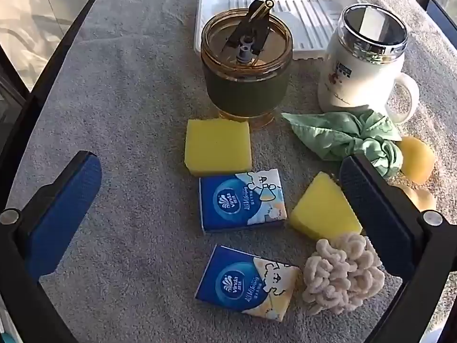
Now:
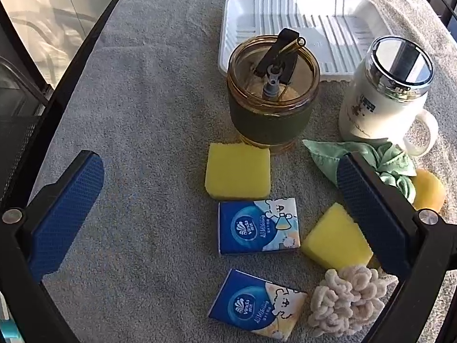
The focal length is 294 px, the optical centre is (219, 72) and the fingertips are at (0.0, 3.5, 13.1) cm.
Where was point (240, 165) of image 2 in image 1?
[219, 140]
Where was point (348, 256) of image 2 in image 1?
[339, 226]
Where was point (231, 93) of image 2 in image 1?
[206, 66]
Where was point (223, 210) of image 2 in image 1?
[203, 184]
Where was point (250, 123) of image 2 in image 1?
[225, 93]
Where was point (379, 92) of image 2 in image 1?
[355, 56]
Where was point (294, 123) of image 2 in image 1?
[270, 91]
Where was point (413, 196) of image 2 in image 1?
[401, 160]
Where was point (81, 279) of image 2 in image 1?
[63, 268]
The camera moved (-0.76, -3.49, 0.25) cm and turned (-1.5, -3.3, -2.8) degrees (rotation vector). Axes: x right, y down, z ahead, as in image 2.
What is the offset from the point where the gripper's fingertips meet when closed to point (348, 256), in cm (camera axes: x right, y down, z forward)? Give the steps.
Same point in image 1: (339, 226)
Lens distortion: too large to triangulate
Depth by eye ≈ 20.9 cm
Right of the camera ≈ 11.8 cm
Down from the camera ≈ 16.7 cm
Offset = (right, down, depth) − fingertips = (11.8, 16.7, 20.9) − (0.0, 3.5, 13.1) = (11.8, 13.2, 7.8) cm
Between the fingers? no
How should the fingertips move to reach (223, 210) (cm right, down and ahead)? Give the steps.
Same point in image 1: (203, 184)
Lens distortion: too large to triangulate
Depth by eye ≈ 25.7 cm
Right of the camera ≈ 0.4 cm
Down from the camera ≈ 13.1 cm
Offset = (right, down, depth) − fingertips = (0.4, 13.1, 25.7) − (0.0, 3.5, 13.1) = (0.4, 9.6, 12.6) cm
Between the fingers? no
